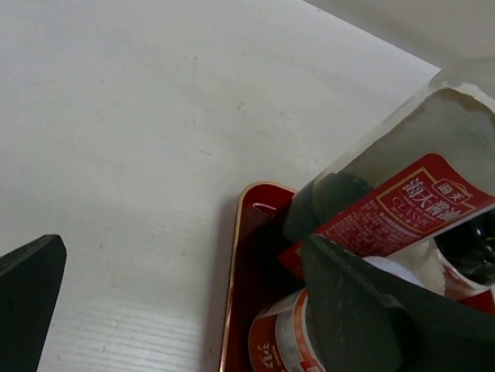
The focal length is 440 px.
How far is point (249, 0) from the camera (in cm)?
46.8
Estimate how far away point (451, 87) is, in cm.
18.7
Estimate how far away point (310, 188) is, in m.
0.265
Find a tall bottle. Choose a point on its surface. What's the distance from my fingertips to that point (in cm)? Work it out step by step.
Where the fingertips would meet: pixel (180, 245), depth ≈ 14.9 cm
Tall bottle: pixel (474, 142), depth ≈ 17.5 cm
Forward = object depth - fingertip depth = 17.5 - 14.9 = 2.6 cm
Right of the fingertips ≈ 11.8 cm
Down from the fingertips ≈ -3.8 cm
Total distance = √(forward² + right² + down²) = √(2.6² + 11.8² + (-3.8)²) = 12.7 cm
